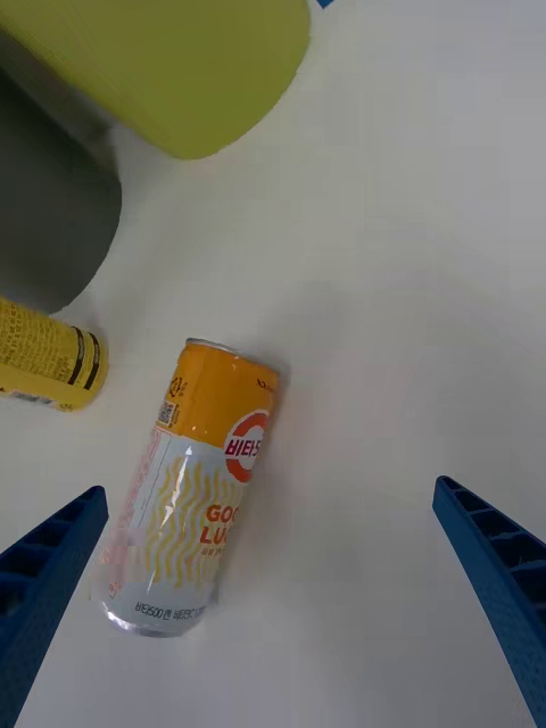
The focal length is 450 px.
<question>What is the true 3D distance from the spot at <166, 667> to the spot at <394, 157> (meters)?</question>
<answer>Approximately 0.300m</answer>
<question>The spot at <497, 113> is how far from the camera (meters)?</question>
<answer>Approximately 0.220m</answer>
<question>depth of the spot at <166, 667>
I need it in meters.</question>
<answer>Approximately 0.230m</answer>
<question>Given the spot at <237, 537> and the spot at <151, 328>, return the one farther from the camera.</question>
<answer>The spot at <151, 328></answer>
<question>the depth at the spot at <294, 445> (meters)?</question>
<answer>Approximately 0.227m</answer>
